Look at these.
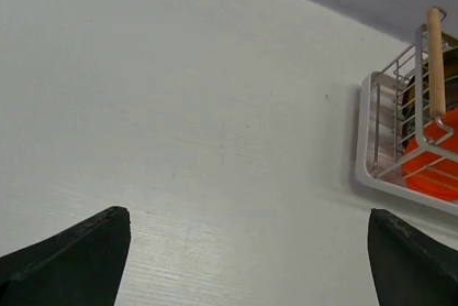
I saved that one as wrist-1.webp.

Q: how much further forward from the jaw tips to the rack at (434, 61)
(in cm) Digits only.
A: 30.2
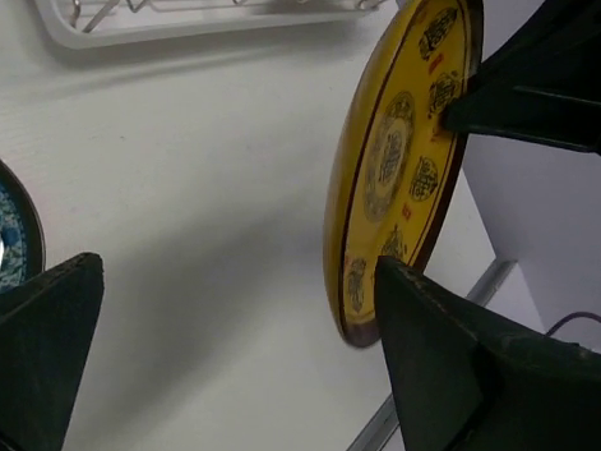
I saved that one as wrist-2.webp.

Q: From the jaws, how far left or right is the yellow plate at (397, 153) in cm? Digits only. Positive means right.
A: 6.8
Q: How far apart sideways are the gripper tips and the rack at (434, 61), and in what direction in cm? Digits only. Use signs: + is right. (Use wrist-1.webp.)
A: 18.9
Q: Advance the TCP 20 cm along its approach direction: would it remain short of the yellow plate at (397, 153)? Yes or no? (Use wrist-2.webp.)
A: no
